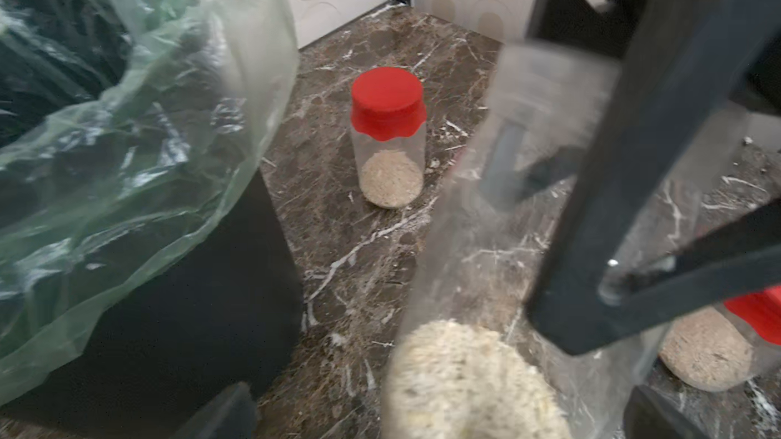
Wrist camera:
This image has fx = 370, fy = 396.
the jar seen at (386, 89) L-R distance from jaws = left 5 centimetres
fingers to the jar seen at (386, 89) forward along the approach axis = 27 centimetres
